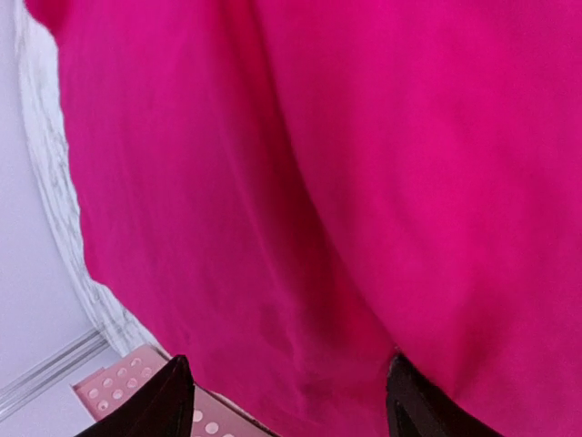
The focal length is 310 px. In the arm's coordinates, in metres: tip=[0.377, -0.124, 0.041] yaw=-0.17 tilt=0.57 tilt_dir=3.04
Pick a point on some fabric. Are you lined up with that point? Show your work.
Fabric: at (324, 186)
Spot straight below the gripper: (308, 350)
Offset right in the picture ≈ -0.001 m
Offset up in the picture ≈ 0.060 m
Picture right, in the arm's axes = (cos(yaw), sin(yaw)) = (cos(-0.17), sin(-0.17)) = (0.986, -0.169)
Picture up, in the arm's axes = (-sin(yaw), cos(yaw)) = (0.169, 0.986)
Move = offset right × picture right + offset up × picture up = -0.001 × (0.986, -0.169) + 0.060 × (0.169, 0.986) = (0.009, 0.059) m
Goal = tip + move = (0.377, -0.124) + (0.009, 0.059) = (0.386, -0.065) m
Distance to move = √(0.009² + 0.059²) = 0.060 m
Lined up (within 0.02 m)? 0.060 ≥ 0.02, so no
